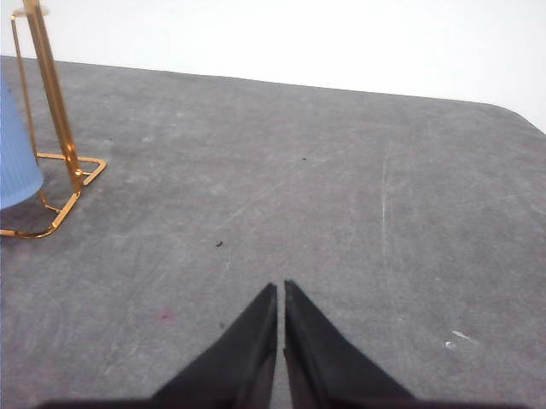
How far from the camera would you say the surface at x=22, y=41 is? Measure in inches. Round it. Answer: Around 26 in
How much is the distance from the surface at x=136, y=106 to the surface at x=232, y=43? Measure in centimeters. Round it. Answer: Around 22 cm
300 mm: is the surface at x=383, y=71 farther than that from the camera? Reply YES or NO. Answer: YES
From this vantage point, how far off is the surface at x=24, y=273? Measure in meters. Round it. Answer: Around 0.27 m
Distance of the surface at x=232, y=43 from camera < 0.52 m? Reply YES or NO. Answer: NO
